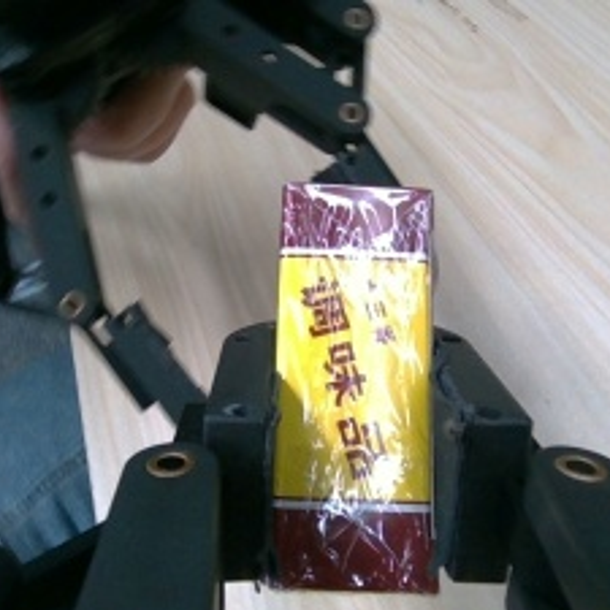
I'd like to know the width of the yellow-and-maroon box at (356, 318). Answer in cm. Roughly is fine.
Roughly 2 cm.

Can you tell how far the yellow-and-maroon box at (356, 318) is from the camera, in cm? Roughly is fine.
Roughly 9 cm.

